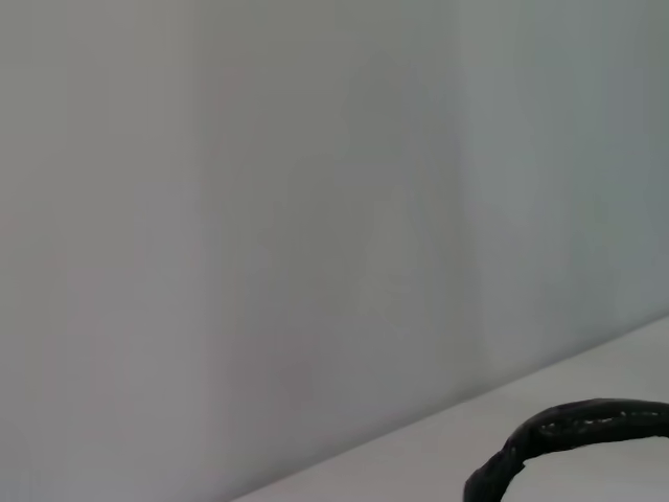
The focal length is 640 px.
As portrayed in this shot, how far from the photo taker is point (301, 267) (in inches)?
20.32

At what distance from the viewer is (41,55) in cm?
38.7

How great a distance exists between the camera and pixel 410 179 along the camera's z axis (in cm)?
57.0

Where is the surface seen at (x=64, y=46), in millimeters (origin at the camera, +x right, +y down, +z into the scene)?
(-161, -127, 393)

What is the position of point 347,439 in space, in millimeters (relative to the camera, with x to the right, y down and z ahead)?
(18, 163, 559)

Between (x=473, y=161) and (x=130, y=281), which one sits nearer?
(x=130, y=281)

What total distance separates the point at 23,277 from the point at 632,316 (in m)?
0.68

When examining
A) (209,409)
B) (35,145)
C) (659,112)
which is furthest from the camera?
(659,112)

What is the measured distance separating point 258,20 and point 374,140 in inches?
5.44

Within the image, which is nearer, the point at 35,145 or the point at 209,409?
the point at 35,145

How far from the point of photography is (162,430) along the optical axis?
1.527 feet

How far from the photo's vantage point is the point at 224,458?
0.49m

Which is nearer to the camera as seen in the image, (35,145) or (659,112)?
(35,145)

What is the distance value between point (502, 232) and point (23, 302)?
442 millimetres

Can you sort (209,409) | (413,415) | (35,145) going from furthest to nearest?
(413,415) → (209,409) → (35,145)

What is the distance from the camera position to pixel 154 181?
1.444ft

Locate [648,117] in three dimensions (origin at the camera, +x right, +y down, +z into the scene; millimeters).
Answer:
(374, -159, 750)

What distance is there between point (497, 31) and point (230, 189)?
0.31 meters

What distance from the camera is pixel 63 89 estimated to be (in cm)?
39.5

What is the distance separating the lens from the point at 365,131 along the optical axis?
0.54 m

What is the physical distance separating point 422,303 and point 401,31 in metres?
0.24

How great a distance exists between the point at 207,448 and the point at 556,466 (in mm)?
265

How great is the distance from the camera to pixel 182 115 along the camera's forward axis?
0.45 metres
